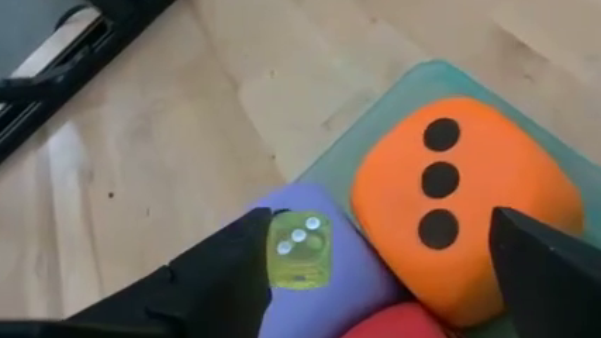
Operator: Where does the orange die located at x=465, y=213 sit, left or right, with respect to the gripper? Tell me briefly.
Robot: I'd say right.
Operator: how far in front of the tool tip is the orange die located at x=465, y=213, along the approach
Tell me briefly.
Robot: 2.5 inches forward.
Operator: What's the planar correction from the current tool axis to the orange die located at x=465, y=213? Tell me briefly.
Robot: Move the gripper 1.6 inches right and 1.2 inches down.
